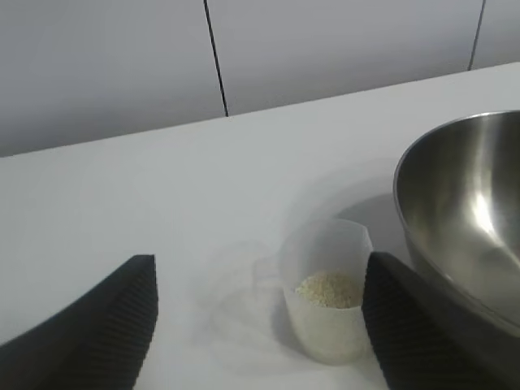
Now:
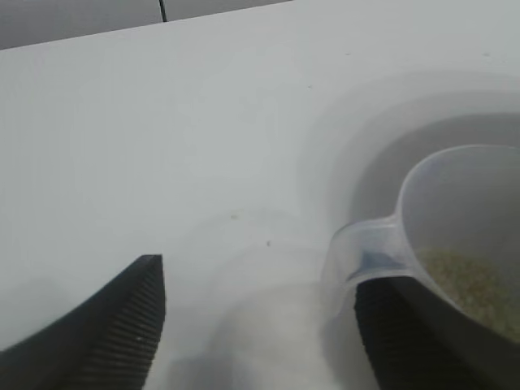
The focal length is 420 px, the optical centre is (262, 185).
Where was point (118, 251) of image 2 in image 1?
[175, 259]
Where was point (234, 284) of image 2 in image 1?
[235, 282]
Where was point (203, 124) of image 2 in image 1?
[234, 185]
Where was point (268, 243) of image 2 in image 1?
[259, 261]
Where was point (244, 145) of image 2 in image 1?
[257, 200]
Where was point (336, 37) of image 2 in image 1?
[334, 125]
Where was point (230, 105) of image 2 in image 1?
[253, 173]
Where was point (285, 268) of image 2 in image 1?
[265, 275]
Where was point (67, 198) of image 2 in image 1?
[151, 228]
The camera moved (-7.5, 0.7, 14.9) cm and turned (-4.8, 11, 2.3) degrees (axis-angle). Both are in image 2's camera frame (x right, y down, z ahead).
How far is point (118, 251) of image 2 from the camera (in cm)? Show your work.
Same point in image 1: (175, 259)
Lens distortion: small
Corrected for the turn = (175, 259) rotated by (4.8, -11, -2.3) degrees = (90, 232)
Parallax in x = 90 − 118 = -28 px
Pixels from centre = 90 − 262 = -172 px
Depth = (focal length × move right − pixels from centre × move ahead) ÷ parallax = (420 × (-7.5) − (-172) × 14.9) ÷ (-28) = (-3150 − (-2562.8)) ÷ (-28) = -587.2 ÷ (-28) = 21.0 cm
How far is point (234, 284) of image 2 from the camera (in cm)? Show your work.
Same point in image 1: (235, 282)
Lens distortion: small
Corrected for the turn = (235, 282) rotated by (4.8, -11, -2.3) degrees = (156, 250)
Parallax in x = 156 − 234 = -78 px
Pixels from centre = 156 − 262 = -106 px
Depth = (focal length × move right − pixels from centre × move ahead) ÷ parallax = (420 × (-7.5) − (-106) × 14.9) ÷ (-78) = (-3150 − (-1579.4)) ÷ (-78) = -1570.6 ÷ (-78) = 20.1 cm
